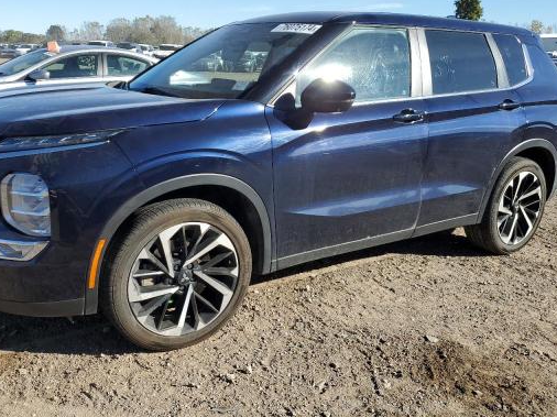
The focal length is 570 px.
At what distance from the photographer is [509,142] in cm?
448

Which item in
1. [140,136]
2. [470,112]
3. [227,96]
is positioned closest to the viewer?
[140,136]

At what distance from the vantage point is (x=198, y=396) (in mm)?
2764

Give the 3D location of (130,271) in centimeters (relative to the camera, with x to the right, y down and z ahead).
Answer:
(-75, 32, 286)

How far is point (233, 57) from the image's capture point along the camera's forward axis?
3.83 m

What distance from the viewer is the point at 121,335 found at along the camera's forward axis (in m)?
3.04

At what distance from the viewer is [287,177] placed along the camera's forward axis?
3.29 meters

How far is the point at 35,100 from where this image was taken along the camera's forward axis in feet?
10.7

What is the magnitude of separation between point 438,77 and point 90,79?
5363 millimetres

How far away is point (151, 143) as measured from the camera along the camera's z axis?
2839mm

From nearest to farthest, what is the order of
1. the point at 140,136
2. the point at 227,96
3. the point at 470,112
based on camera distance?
the point at 140,136, the point at 227,96, the point at 470,112

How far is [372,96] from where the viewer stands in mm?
3710

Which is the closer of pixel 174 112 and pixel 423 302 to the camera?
pixel 174 112

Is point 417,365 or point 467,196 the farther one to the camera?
point 467,196

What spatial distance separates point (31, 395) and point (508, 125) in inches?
148

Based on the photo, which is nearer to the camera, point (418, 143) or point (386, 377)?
point (386, 377)

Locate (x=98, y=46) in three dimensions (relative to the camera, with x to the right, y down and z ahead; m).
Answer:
(-2.79, -2.51, 8.59)

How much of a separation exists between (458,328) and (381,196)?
3.09 ft

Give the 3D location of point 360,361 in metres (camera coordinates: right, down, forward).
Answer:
(0.44, 0.83, 3.13)

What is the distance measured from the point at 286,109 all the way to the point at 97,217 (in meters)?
1.26

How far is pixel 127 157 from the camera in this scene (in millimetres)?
2761

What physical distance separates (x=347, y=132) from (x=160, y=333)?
1.62 meters

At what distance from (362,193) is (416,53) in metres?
1.13
